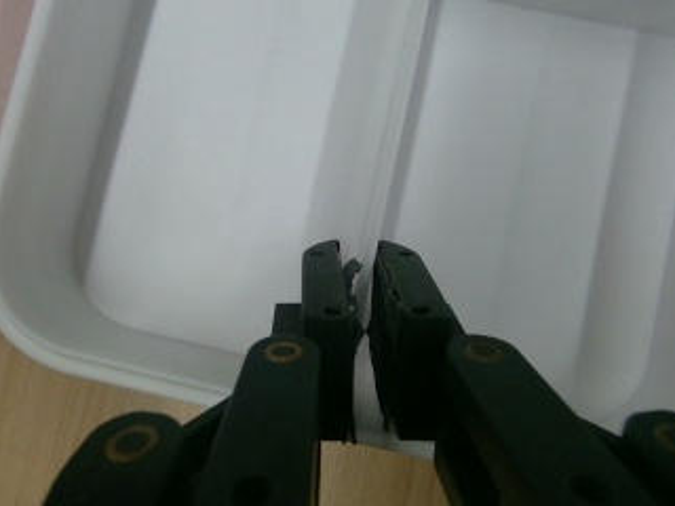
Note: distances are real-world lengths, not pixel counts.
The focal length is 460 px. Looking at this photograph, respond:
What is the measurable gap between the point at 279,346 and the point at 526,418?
0.036 metres

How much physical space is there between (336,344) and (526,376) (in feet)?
0.098

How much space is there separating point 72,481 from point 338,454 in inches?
7.30

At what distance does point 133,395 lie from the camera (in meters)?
0.220

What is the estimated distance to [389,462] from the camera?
0.217m

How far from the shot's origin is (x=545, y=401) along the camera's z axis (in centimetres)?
6.1

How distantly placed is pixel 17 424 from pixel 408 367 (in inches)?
9.05

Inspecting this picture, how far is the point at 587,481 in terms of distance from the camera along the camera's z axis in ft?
0.164

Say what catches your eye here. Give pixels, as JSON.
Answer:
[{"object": "tray", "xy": [211, 190]}]

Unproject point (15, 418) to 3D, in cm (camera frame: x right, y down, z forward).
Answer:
(-16.1, 8.3, 21.8)

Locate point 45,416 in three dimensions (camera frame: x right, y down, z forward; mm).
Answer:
(-146, 81, 218)

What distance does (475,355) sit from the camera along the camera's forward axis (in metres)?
0.071

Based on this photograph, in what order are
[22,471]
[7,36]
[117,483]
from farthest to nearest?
[22,471] > [7,36] > [117,483]

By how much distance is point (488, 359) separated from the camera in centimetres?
7.0

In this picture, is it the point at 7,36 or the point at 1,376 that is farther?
the point at 1,376

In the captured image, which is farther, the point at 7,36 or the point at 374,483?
the point at 374,483

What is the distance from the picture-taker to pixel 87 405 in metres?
0.218

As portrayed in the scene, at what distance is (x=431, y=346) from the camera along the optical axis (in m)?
0.078
